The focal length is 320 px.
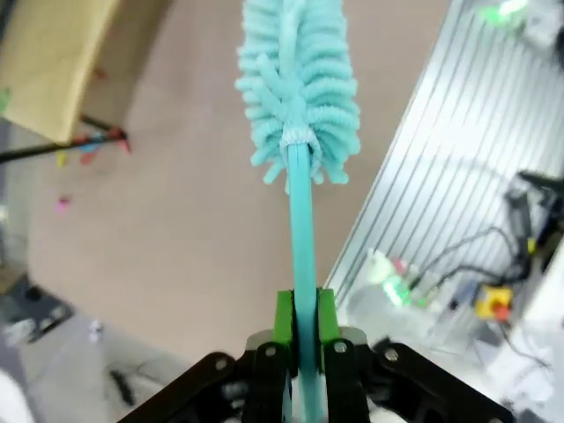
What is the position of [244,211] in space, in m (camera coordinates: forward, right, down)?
(0.498, -0.062, -0.007)

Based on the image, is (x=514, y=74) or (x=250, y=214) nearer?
(x=250, y=214)

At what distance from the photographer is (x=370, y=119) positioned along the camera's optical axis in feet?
1.478

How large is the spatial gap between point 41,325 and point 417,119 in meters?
1.955

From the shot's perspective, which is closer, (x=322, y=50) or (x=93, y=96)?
(x=322, y=50)

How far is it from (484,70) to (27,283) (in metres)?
2.297

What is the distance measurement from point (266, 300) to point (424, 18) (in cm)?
54.0

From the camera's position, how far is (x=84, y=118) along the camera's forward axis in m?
0.463

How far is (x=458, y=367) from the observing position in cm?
73.2

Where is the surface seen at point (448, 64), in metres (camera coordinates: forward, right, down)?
(0.548, 0.339, -0.313)

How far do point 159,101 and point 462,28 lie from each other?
62.0cm

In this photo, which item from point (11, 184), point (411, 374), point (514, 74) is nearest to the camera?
point (411, 374)

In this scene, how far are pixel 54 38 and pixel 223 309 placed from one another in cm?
50.9

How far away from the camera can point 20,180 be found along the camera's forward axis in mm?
1466

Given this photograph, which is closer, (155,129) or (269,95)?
(269,95)

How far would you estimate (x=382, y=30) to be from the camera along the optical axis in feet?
1.353

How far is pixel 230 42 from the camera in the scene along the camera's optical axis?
0.427 m

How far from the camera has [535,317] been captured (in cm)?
57.2

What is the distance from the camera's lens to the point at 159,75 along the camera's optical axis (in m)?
0.443

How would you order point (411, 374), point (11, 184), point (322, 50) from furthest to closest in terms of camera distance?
point (11, 184) → point (322, 50) → point (411, 374)

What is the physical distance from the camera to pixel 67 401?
201.4 cm

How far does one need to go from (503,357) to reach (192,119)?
2.805ft

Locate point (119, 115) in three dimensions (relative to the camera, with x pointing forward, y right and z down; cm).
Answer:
(46.0, -27.2, -16.7)
